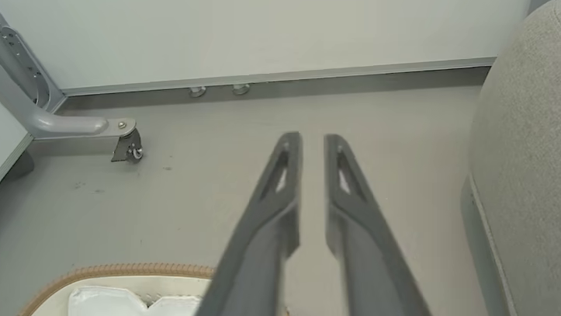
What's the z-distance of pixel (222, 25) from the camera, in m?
Approx. 0.671 meters.
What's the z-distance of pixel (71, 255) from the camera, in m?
Approx. 0.653 meters.
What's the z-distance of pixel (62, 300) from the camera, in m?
Approx. 0.444 meters.
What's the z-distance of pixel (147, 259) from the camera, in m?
Approx. 0.618 meters.
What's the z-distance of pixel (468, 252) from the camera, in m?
Approx. 0.523 meters.
